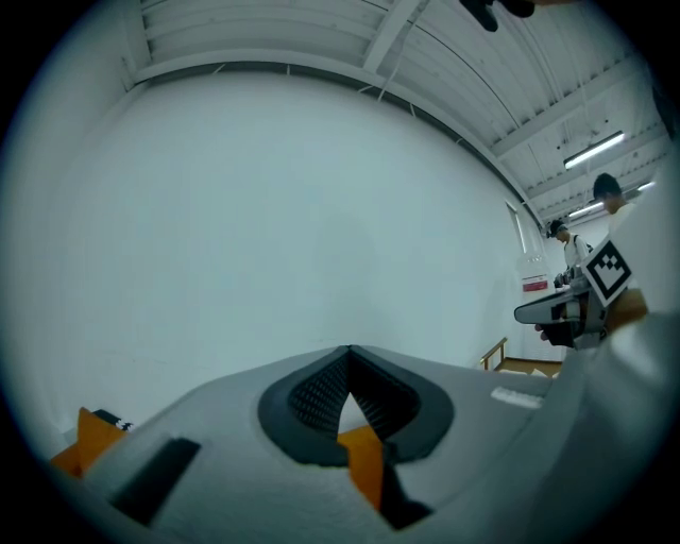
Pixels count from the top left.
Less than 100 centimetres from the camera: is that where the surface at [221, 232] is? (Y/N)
Y
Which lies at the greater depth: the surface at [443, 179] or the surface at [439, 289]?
surface at [443, 179]
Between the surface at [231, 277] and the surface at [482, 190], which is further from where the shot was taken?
surface at [482, 190]
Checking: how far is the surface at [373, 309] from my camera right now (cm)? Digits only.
55.1
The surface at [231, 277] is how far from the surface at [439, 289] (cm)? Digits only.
82.5
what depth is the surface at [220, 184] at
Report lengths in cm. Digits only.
45.2
